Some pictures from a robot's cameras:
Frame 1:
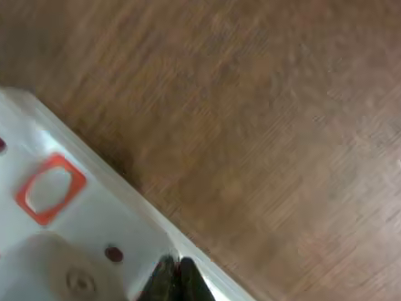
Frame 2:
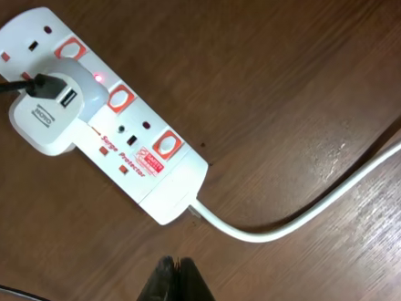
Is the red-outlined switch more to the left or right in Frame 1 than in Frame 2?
left
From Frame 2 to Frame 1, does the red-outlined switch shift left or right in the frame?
left
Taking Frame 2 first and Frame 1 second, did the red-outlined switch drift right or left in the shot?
left
